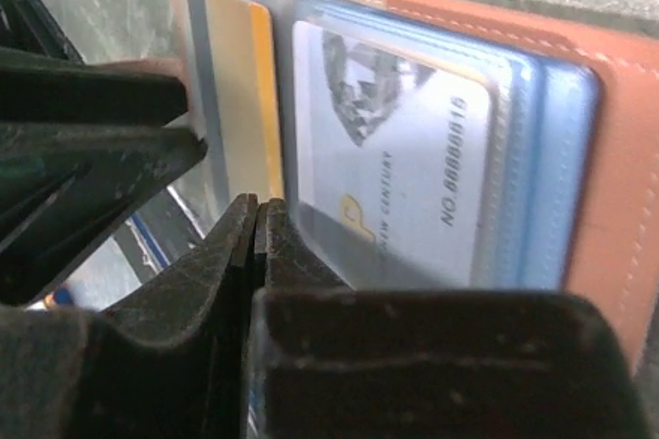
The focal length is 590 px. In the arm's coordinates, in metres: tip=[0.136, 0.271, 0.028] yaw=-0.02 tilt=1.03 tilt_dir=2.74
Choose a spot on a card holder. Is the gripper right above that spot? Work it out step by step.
Card holder: at (656, 86)
Going straight down, the gripper lands at: (302, 189)
Gap right in the image: about 0.069 m
Gap up in the image: about 0.057 m
Image right, in the arm's axes = (cos(yaw), sin(yaw)) = (cos(-0.02), sin(-0.02)) = (1.000, -0.020)
Image up, in the arm's axes = (-sin(yaw), cos(yaw)) = (0.020, 1.000)
Move = gap right * image right + gap up * image up = 0.069 * (1.000, -0.020) + 0.057 * (0.020, 1.000) = (0.070, 0.056) m
Goal = tip + move = (0.136, 0.271) + (0.070, 0.056) = (0.206, 0.327) m
Length of the move = sqrt(0.070^2 + 0.056^2) = 0.090 m
Lined up (within 0.02 m)? 0.090 >= 0.02, so no
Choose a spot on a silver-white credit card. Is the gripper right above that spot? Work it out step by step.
Silver-white credit card: at (394, 128)
Going straight down, the gripper lands at: (302, 189)
Gap right in the image: about 0.028 m
Gap up in the image: about 0.033 m
Image right, in the arm's axes = (cos(yaw), sin(yaw)) = (cos(-0.02), sin(-0.02)) = (1.000, -0.020)
Image up, in the arm's axes = (-sin(yaw), cos(yaw)) = (0.020, 1.000)
Move = gap right * image right + gap up * image up = 0.028 * (1.000, -0.020) + 0.033 * (0.020, 1.000) = (0.029, 0.032) m
Goal = tip + move = (0.136, 0.271) + (0.029, 0.032) = (0.165, 0.303) m
Length of the move = sqrt(0.029^2 + 0.032^2) = 0.043 m
Lined up (within 0.02 m)? 0.043 >= 0.02, so no
